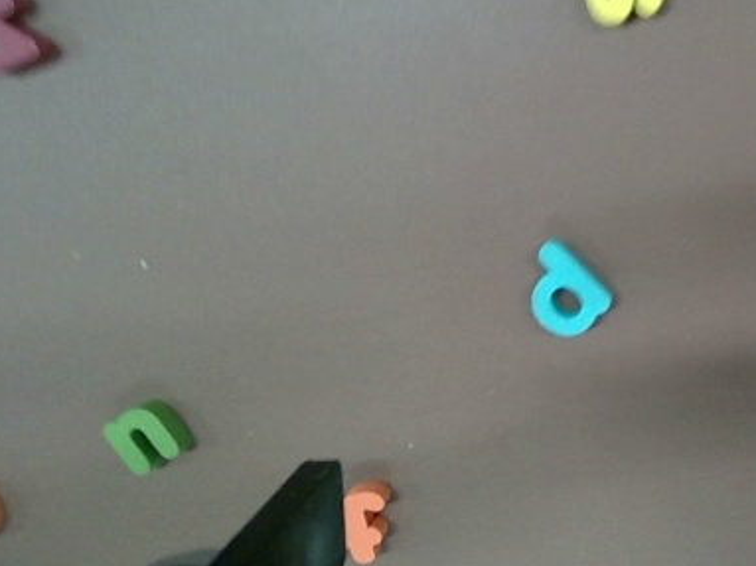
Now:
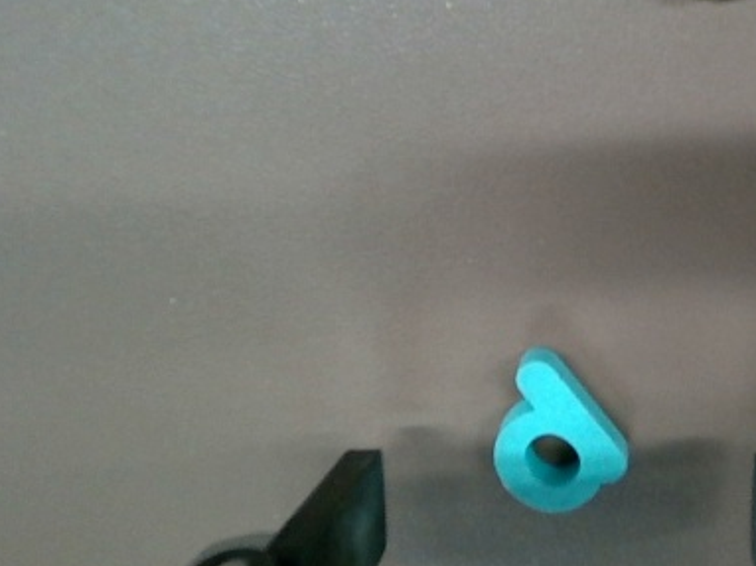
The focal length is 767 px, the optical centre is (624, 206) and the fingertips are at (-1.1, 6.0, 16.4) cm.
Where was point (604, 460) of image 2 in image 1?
[597, 298]
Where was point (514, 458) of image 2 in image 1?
[542, 303]
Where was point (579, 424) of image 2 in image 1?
[581, 280]
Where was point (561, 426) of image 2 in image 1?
[570, 281]
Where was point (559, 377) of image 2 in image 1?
[566, 253]
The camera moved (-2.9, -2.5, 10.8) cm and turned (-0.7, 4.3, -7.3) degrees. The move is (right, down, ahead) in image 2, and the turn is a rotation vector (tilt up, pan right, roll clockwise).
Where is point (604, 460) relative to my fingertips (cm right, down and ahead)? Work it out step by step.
Same point in image 1: (597, 298)
Lens distortion: small
Corrected for the turn = (597, 298) rotated by (0.7, -4.3, 7.3) degrees = (528, 281)
Disparity in y = 281 − 460 = -179 px
Pixels from centre = 281 − 206 = 75 px
Depth = (focal length × move down − pixels from centre × move ahead) / disparity = (767 × (-2.5) − 75 × 10.8) / (-179) = (-1917.5 − 810) / (-179) = -2727.5 / (-179) = 15.2 cm
Right of the camera = (x − centre x) × depth / focal length = (604 − 624) × 15.2 / 767 = -0.4 cm
Down from the camera = (y − centre y) × depth / focal length = (460 − 206) × 15.2 / 767 = 5.0 cm
From the fingertips = (right, down, depth) − fingertips = (-0.4, 5.0, 15.2) − (-1.1, 6.0, 16.4) = (0.7, -1.0, -1.2) cm
Would the fingertips close on that exact spot? yes
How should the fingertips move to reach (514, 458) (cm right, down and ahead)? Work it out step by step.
Same point in image 1: (542, 303)
Lens distortion: small
Corrected for the turn = (542, 303) rotated by (0.7, -4.3, 7.3) degrees = (472, 280)
Disparity in y = 280 − 458 = -178 px
Pixels from centre = 280 − 206 = 74 px
Depth = (focal length × move down − pixels from centre × move ahead) / disparity = (767 × (-2.5) − 74 × 10.8) / (-178) = (-1917.5 − 799.2) / (-178) = -2716.7 / (-178) = 15.3 cm
Right of the camera = (x − centre x) × depth / focal length = (514 − 624) × 15.3 / 767 = -2.2 cm
Down from the camera = (y − centre y) × depth / focal length = (458 − 206) × 15.3 / 767 = 5.0 cm
From the fingertips = (right, down, depth) − fingertips = (-2.2, 5.0, 15.3) − (-1.1, 6.0, 16.4) = (-1.1, -1.0, -1.1) cm
Would the fingertips close on that exact spot? maybe
